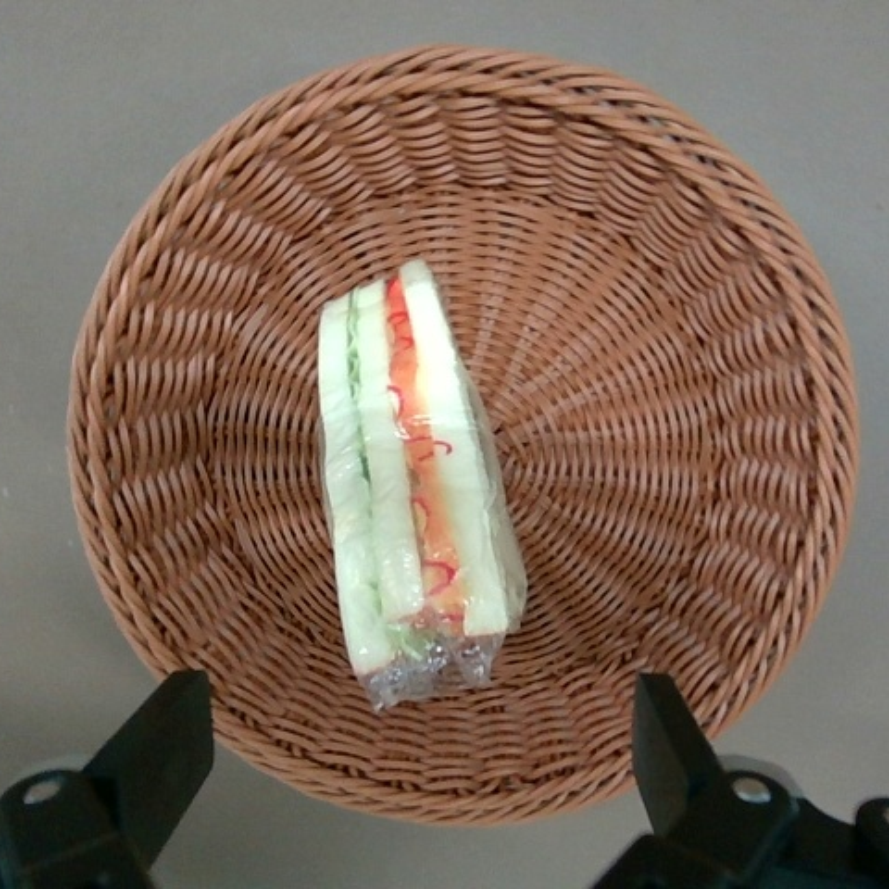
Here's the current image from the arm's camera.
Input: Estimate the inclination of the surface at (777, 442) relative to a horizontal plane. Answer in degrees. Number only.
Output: 65
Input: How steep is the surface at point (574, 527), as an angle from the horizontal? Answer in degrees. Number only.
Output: 4
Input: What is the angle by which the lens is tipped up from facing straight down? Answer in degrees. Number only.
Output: 10
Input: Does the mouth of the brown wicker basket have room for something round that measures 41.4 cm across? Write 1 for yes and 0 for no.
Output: 0
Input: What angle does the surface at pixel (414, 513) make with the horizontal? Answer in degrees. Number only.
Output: 44
